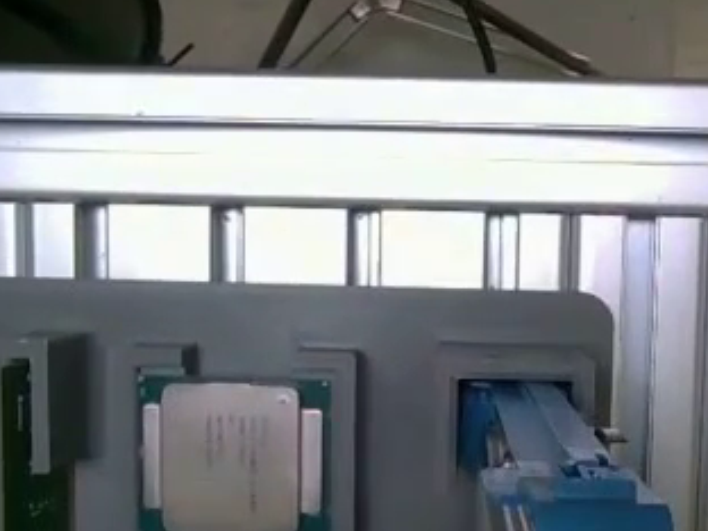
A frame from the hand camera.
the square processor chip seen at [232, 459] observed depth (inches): 9.6
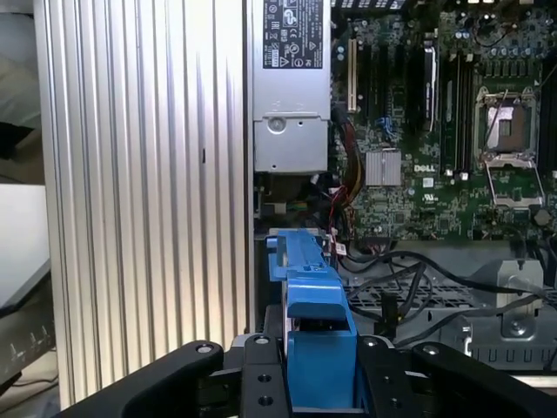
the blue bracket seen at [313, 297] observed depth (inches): 4.5
